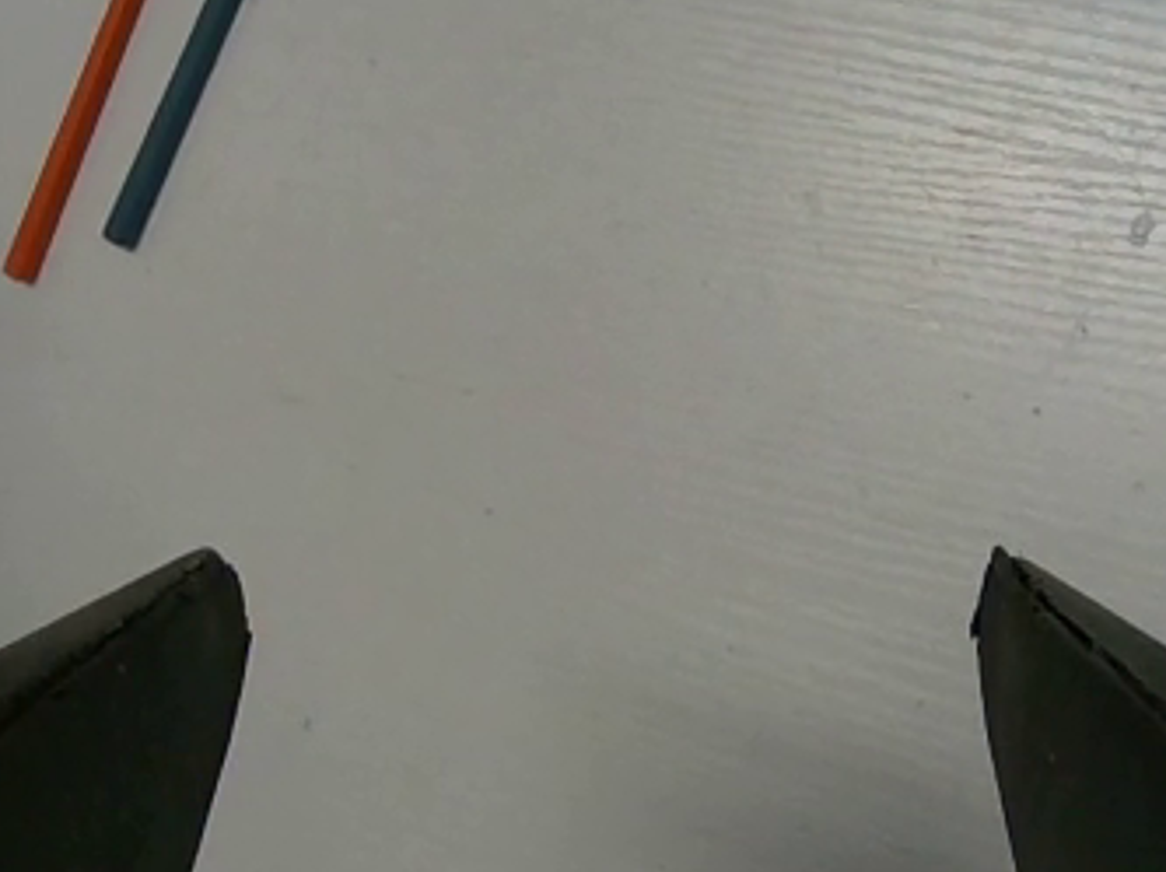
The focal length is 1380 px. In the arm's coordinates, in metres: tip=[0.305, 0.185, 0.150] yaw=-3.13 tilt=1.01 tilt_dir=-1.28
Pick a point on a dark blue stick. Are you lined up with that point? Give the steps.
Dark blue stick: at (148, 173)
Going straight down, the gripper lands at: (906, 560)
Offset right in the picture: about -0.193 m
Offset up in the picture: about 0.093 m
Picture right, in the arm's axes = (cos(yaw), sin(yaw)) = (cos(-3.13), sin(-3.13)) = (-1.000, -0.012)
Picture up, in the arm's axes = (-sin(yaw), cos(yaw)) = (0.012, -1.000)
Move = offset right * picture right + offset up * picture up = -0.193 * (-1.000, -0.012) + 0.093 * (0.012, -1.000) = (0.194, -0.091) m
Goal = tip + move = (0.305, 0.185) + (0.194, -0.091) = (0.499, 0.094) m
Distance to move = sqrt(0.194^2 + (-0.091)^2) = 0.214 m
Lined up (within 0.02 m)? 0.214 >= 0.02, so no
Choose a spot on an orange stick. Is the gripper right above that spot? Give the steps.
Orange stick: at (117, 29)
Going straight down, the gripper lands at: (906, 560)
Offset right in the picture: about -0.204 m
Offset up in the picture: about 0.131 m
Picture right, in the arm's axes = (cos(yaw), sin(yaw)) = (cos(-3.13), sin(-3.13)) = (-1.000, -0.012)
Picture up, in the arm's axes = (-sin(yaw), cos(yaw)) = (0.012, -1.000)
Move = offset right * picture right + offset up * picture up = -0.204 * (-1.000, -0.012) + 0.131 * (0.012, -1.000) = (0.206, -0.129) m
Goal = tip + move = (0.305, 0.185) + (0.206, -0.129) = (0.511, 0.056) m
Distance to move = sqrt(0.206^2 + (-0.129)^2) = 0.243 m
Lined up (within 0.02 m)? 0.243 >= 0.02, so no
